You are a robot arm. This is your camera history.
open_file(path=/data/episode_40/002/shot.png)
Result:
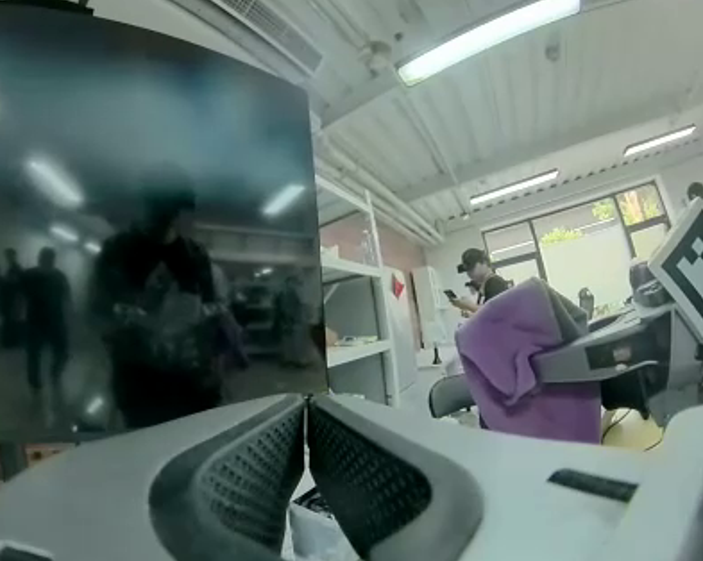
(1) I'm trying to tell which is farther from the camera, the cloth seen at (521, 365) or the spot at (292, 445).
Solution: The cloth seen at (521, 365)
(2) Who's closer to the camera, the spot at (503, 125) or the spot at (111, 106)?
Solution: The spot at (111, 106)
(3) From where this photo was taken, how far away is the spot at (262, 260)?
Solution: 48.6 centimetres
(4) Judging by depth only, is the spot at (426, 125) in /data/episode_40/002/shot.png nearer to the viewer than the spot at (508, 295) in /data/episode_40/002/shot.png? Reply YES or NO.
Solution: NO
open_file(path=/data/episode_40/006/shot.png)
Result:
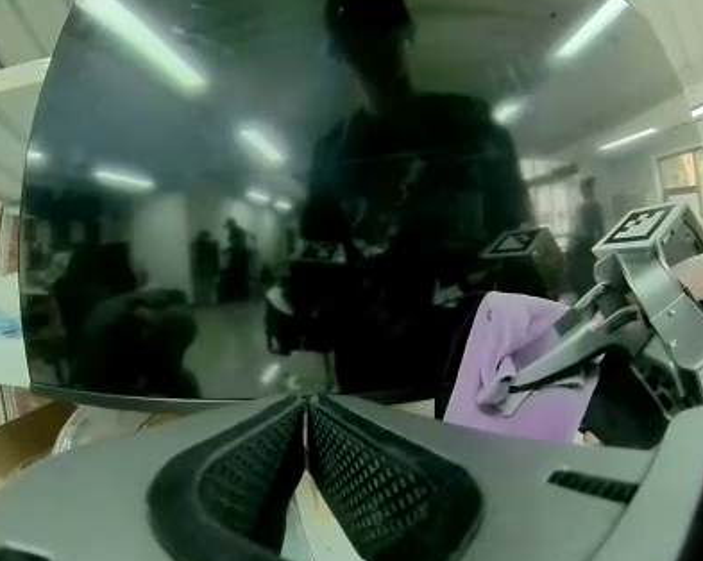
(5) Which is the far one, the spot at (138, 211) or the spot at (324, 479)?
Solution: The spot at (138, 211)
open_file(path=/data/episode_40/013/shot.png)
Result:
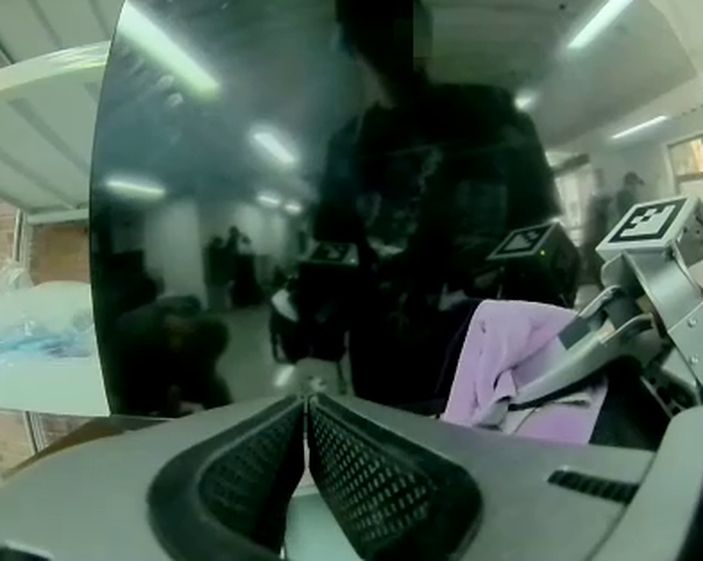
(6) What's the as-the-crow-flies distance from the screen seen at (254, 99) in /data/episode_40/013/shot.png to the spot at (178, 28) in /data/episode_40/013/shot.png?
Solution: 12.4 centimetres
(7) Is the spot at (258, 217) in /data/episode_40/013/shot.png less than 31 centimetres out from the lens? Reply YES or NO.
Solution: YES
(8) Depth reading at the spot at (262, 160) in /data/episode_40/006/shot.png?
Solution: 18.5 centimetres
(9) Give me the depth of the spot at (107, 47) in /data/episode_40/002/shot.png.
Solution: 26.6 centimetres
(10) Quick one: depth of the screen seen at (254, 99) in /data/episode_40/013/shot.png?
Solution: 17.8 centimetres
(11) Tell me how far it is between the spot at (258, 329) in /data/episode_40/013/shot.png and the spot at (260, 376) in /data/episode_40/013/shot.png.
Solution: 3.6 centimetres
